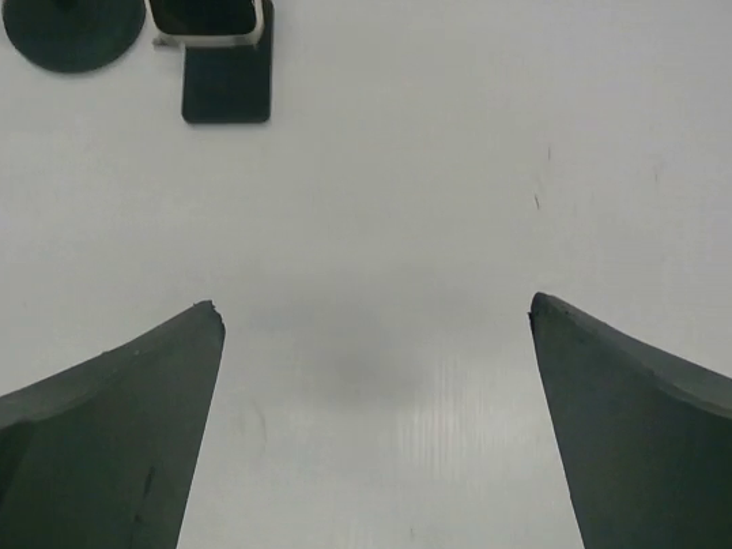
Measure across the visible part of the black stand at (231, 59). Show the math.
Physical span ≈ 6.9 cm
Edge pixels: (186, 58), (271, 61)
Span in pixels = √((271 - 186)² + (61 - 58)²) = 85 px
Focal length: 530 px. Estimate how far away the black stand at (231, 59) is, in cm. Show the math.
Distance = focal length × physical span / span in pixels = 530 × 6.9 / 85 = 43.0 cm
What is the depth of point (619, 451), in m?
0.095
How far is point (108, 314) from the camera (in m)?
0.394
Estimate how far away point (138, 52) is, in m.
0.443
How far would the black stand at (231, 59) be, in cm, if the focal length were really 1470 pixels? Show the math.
Distance = focal length × physical span / span in pixels = 1470 × 6.9 / 85 = 119.3 cm
